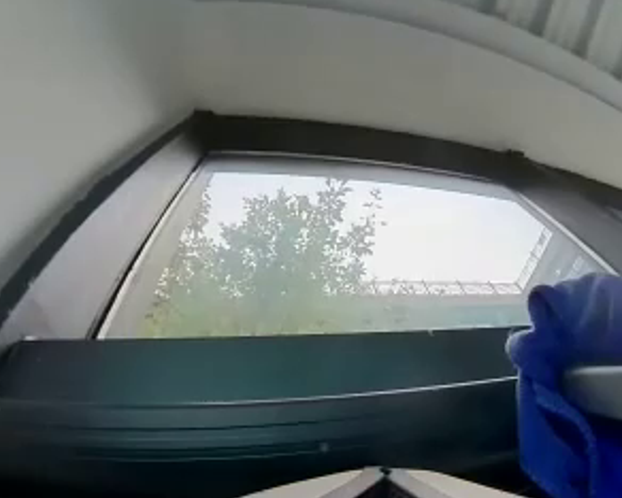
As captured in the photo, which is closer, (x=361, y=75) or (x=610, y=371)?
(x=610, y=371)

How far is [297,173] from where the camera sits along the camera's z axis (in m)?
0.86

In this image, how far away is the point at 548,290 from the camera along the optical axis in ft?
0.47

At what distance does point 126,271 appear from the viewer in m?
0.40

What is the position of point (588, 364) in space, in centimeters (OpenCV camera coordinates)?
(13.0, 5.0, 10.9)

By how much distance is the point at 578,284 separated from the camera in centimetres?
13.1

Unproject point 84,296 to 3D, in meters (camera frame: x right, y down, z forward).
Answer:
(-0.226, 0.037, 0.298)

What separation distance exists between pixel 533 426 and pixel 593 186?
1364mm

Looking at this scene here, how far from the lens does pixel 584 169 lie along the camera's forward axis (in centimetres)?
97.9

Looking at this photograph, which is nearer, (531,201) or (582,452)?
(582,452)

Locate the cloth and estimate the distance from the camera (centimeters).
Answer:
(557, 450), 10.9 centimeters

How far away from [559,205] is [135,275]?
0.94 metres

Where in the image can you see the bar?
(250,411)

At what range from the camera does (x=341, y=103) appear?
861 mm

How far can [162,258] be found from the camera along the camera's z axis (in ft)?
1.62

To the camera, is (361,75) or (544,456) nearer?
(544,456)

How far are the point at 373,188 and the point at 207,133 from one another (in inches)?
17.54

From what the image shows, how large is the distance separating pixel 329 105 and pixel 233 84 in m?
0.25

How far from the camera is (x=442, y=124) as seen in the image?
2.948ft
